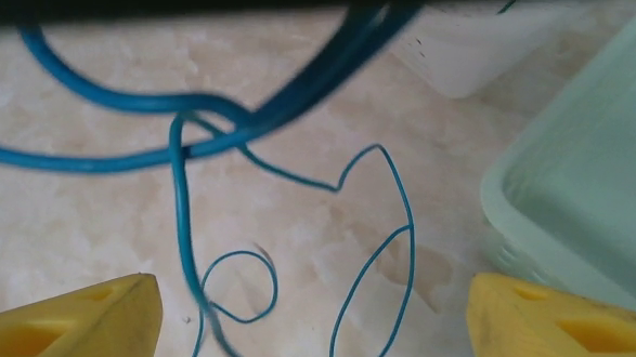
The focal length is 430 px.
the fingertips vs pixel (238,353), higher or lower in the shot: higher
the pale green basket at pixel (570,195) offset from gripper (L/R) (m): 0.139 to the right
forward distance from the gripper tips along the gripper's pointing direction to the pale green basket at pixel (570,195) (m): 0.122
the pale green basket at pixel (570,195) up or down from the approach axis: down
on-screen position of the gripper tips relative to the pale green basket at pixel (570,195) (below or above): below
